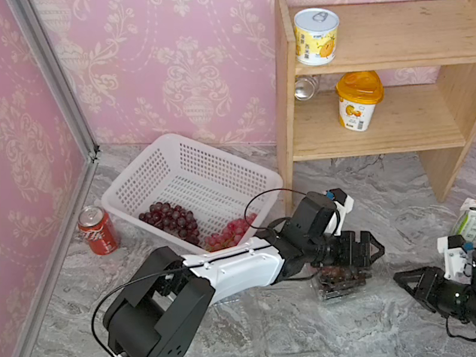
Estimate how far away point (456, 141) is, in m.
0.95
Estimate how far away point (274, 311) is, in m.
0.93
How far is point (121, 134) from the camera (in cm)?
124.4
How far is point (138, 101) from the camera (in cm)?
115.0
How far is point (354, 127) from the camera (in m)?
0.95
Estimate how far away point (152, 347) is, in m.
0.50
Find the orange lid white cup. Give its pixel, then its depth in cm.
(358, 93), 89.5 cm
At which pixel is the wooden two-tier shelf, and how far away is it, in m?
(412, 79), 1.095 m
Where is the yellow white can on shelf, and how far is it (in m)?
(315, 40), 0.722 m
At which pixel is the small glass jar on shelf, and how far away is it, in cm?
(306, 85), 96.4 cm
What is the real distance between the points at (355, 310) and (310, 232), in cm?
28.3
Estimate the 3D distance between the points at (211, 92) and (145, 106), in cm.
18.5
